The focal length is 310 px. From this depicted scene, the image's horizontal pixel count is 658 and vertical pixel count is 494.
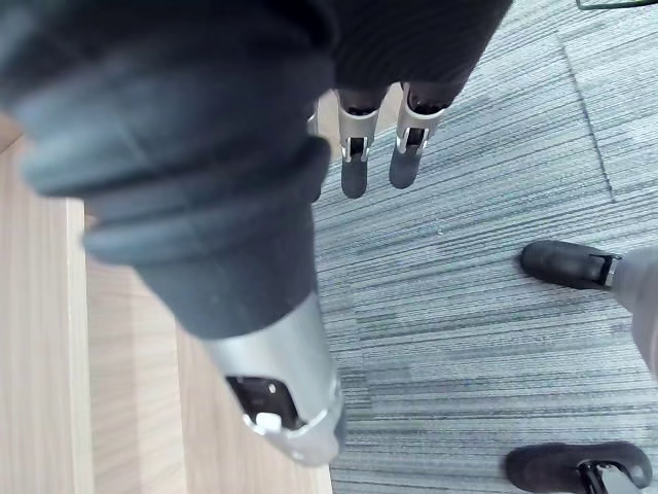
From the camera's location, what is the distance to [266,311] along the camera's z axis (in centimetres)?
5.9

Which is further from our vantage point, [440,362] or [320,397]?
[440,362]

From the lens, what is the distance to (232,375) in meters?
0.07

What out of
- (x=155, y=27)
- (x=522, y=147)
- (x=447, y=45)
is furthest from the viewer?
(x=522, y=147)

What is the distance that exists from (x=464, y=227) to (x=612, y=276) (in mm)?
217

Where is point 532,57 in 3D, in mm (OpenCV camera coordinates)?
(376, -356, 547)

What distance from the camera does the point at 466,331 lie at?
22.04 inches

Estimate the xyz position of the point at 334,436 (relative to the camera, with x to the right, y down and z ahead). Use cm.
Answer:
(0.5, 5.3, 9.3)

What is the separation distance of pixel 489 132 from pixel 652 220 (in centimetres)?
27.8

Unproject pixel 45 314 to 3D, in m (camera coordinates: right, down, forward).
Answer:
(-0.297, 0.060, 0.339)

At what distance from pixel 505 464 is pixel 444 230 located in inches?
16.10

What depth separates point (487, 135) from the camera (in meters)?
0.57

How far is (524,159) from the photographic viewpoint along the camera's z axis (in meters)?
0.54

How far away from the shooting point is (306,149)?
5.3 cm

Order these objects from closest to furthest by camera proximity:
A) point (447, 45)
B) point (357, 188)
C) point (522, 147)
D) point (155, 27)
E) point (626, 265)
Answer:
point (155, 27) → point (447, 45) → point (357, 188) → point (626, 265) → point (522, 147)

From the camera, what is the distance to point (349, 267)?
26.60 inches

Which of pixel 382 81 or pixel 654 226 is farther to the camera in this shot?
pixel 654 226

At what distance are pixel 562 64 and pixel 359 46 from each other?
2.229 ft

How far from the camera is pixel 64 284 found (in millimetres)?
326

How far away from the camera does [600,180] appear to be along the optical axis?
19.27 inches

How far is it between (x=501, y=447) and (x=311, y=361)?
0.62 meters

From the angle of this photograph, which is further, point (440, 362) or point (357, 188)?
point (440, 362)

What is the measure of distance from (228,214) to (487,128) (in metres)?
0.66
